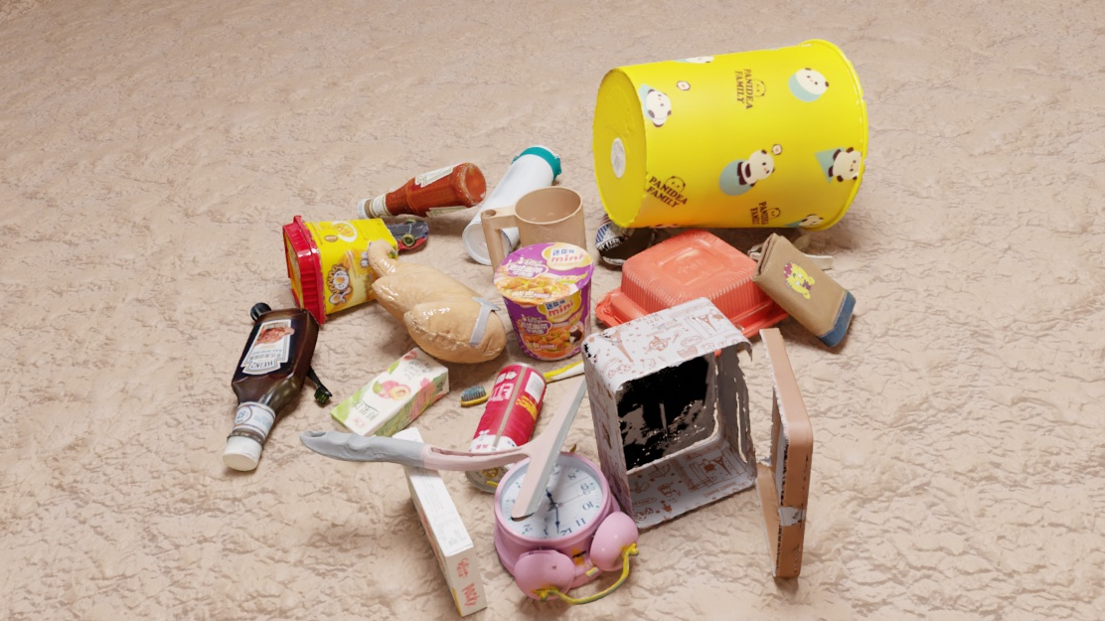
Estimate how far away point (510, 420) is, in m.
0.88
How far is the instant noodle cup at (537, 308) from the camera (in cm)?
101.8
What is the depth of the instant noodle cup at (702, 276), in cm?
102.0
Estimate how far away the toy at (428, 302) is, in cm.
104.1
